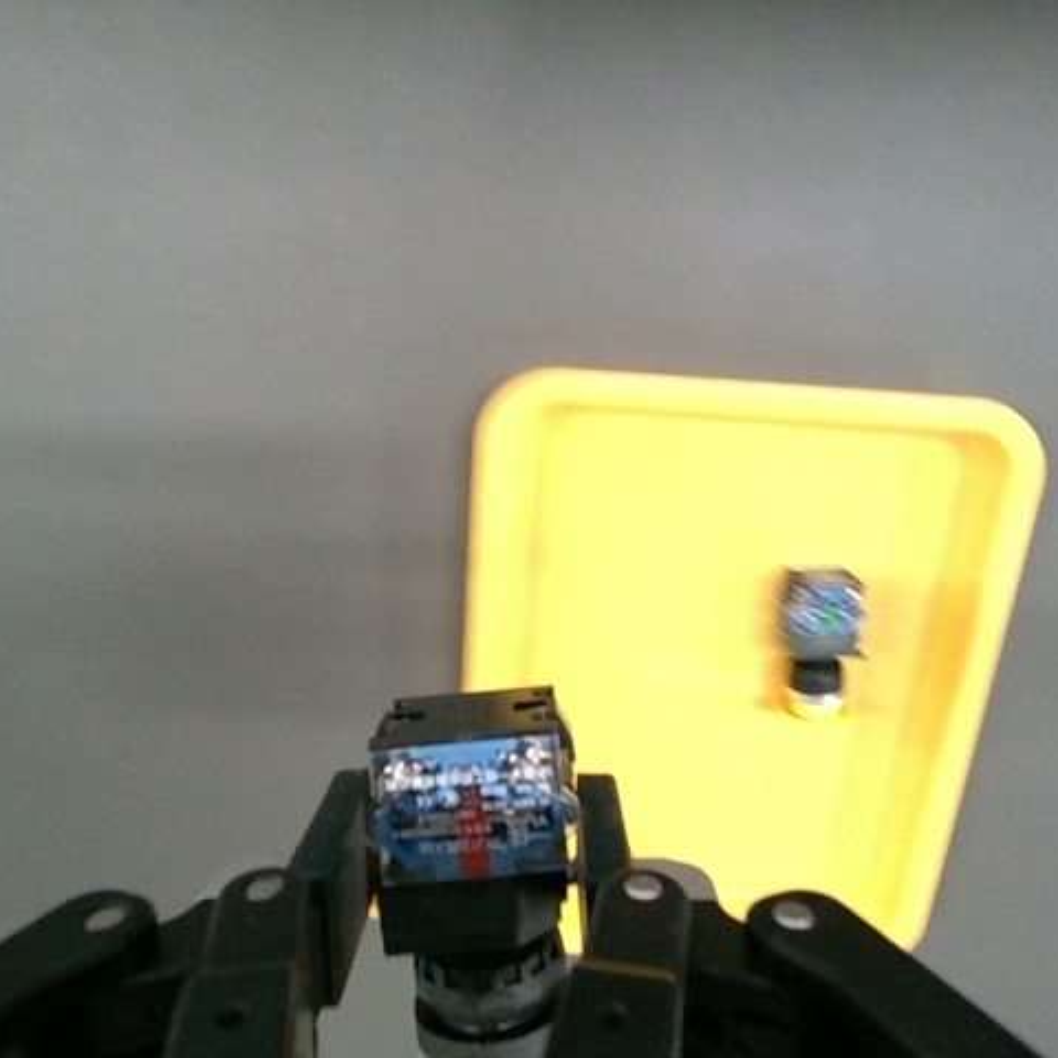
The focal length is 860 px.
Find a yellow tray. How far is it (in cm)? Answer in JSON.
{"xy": [646, 505], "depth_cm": 43.3}
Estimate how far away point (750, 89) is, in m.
0.375
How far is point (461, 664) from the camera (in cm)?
46.7
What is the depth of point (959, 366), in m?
0.409
